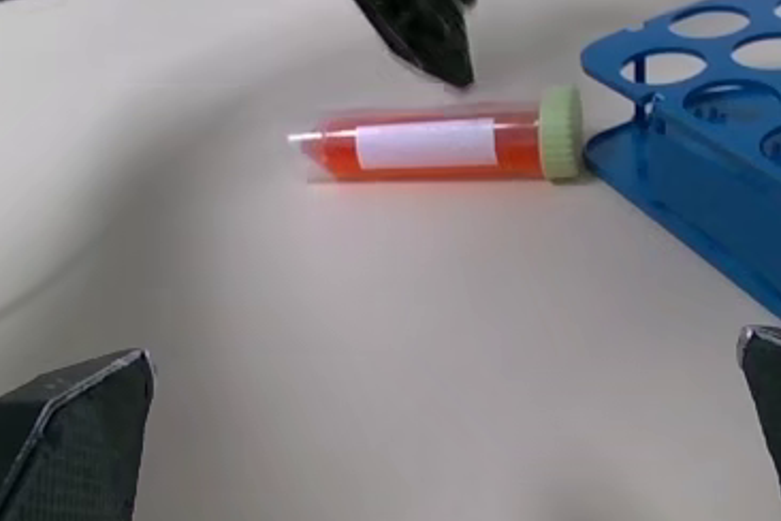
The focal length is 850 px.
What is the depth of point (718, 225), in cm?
25.4
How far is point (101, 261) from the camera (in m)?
0.335
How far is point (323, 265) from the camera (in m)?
0.302
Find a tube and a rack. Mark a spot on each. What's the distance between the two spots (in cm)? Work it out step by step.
Tube: pixel (429, 148), depth ≈ 32.1 cm
Rack: pixel (715, 129), depth ≈ 24.4 cm
Offset across the image ≈ 7.8 cm
Depth offset = 32.1 − 24.4 = 7.7 cm
Total distance = √(offset across the image² + depth offset²) = √(7.8² + 7.7²) = 11.0 cm
